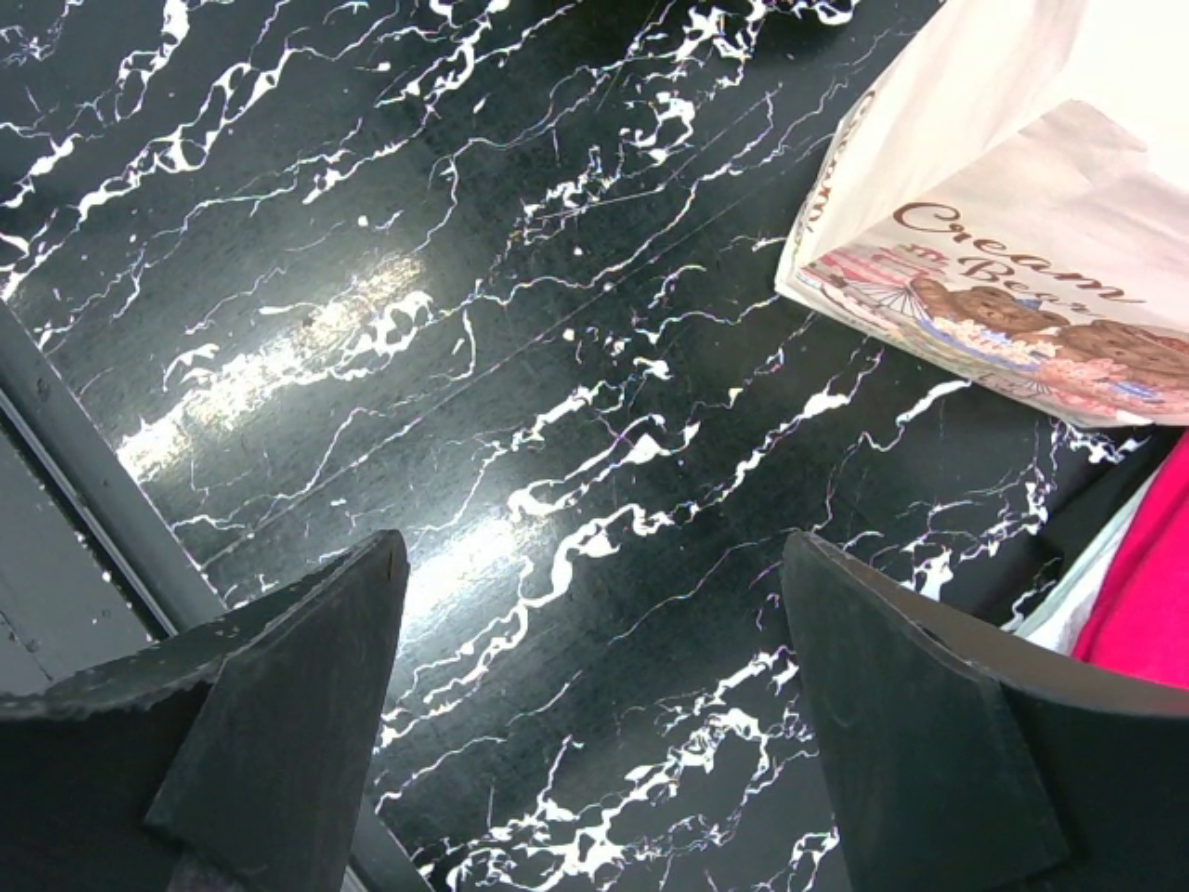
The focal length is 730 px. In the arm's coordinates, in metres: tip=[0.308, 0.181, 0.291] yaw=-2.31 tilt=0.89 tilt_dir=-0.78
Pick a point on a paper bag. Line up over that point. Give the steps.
Paper bag: at (993, 223)
Going straight down, the gripper lands at: (577, 497)
Offset right in the image ≈ 0.136 m
Offset up in the image ≈ 0.096 m
Image right, in the arm's axes = (cos(yaw), sin(yaw)) = (cos(-2.31), sin(-2.31)) = (-0.674, -0.739)
Image up, in the arm's axes = (-sin(yaw), cos(yaw)) = (0.739, -0.674)
Move = offset right * image right + offset up * image up = 0.136 * (-0.674, -0.739) + 0.096 * (0.739, -0.674) = (-0.021, -0.165) m
New position = tip + move = (0.308, 0.181) + (-0.021, -0.165) = (0.287, 0.016) m
Length of the move = sqrt((-0.021)^2 + (-0.165)^2) = 0.166 m
Lined up before moving (within 0.02 m)? 0.166 >= 0.02, so no
